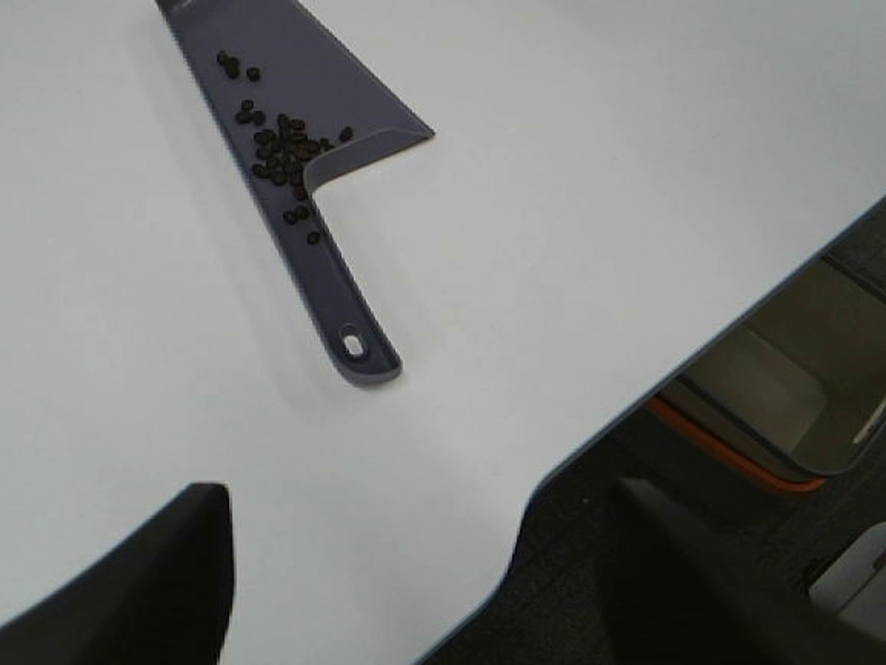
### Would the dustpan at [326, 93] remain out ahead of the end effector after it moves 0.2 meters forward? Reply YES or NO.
YES

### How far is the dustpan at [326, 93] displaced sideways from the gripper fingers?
Left 0.049 meters

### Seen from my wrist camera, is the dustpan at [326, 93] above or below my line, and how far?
Up 0.045 meters

